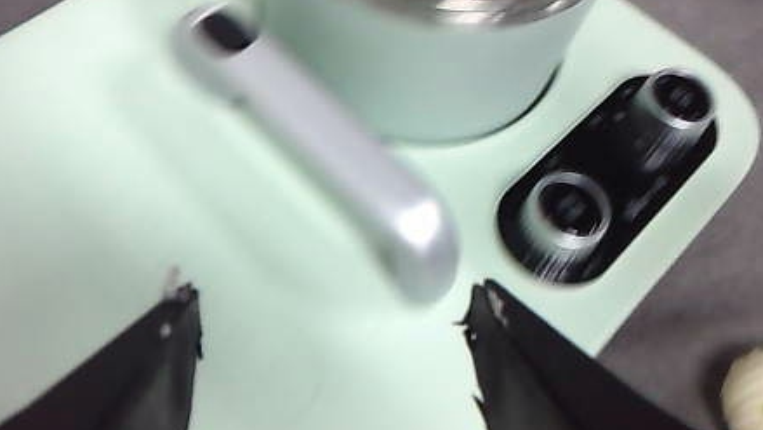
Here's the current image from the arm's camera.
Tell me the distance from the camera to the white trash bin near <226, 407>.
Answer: There isn't a white trash bin in this view.
